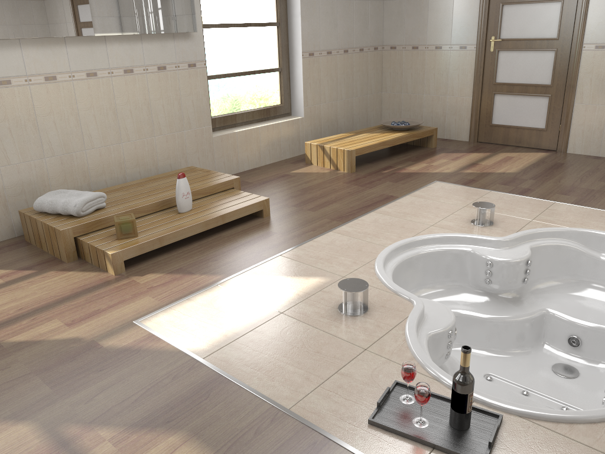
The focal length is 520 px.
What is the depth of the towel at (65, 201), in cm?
347.7
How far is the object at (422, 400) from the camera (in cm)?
179.3
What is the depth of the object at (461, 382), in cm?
175.6
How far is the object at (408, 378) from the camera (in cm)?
190.7
